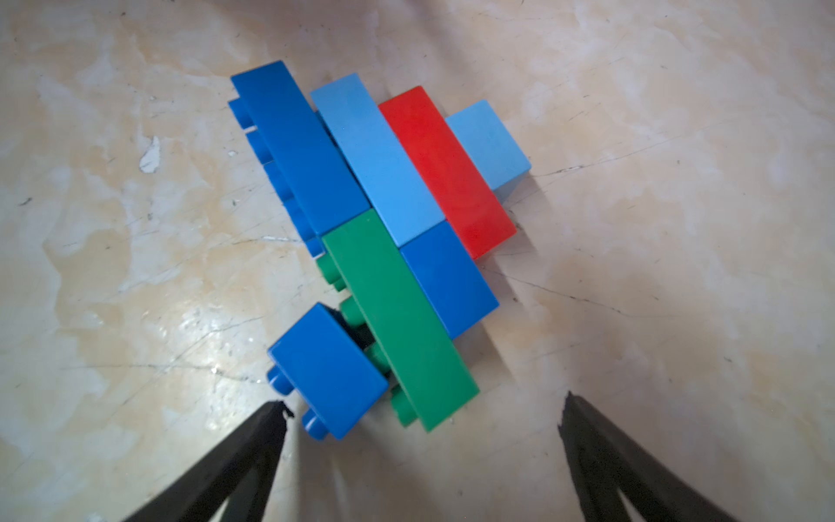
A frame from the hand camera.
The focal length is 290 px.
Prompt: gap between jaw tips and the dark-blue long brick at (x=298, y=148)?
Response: I estimate 96 millimetres.

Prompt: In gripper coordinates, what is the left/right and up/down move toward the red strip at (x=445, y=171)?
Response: The in-plane displacement from the gripper axis to the red strip at (x=445, y=171) amounts to 8 millimetres right and 66 millimetres up.

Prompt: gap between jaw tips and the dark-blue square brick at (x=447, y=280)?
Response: I estimate 44 millimetres.

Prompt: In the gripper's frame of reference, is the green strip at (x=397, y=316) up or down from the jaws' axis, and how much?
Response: The up/down offset of the green strip at (x=397, y=316) from the tool axis, in the gripper's own frame, is 31 millimetres up.

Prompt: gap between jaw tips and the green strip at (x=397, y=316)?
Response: I estimate 34 millimetres.

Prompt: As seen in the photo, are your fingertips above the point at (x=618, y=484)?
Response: Yes.

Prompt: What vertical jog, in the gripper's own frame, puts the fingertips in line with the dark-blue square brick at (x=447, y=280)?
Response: In the gripper frame, the vertical correction needed to align with the dark-blue square brick at (x=447, y=280) is 38 millimetres up.

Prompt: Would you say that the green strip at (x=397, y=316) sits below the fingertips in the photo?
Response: No.

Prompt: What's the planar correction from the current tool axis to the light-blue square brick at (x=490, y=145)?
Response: The gripper should go 26 millimetres right and 74 millimetres up.

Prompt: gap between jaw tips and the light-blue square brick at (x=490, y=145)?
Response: I estimate 96 millimetres.

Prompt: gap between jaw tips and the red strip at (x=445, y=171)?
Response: I estimate 80 millimetres.

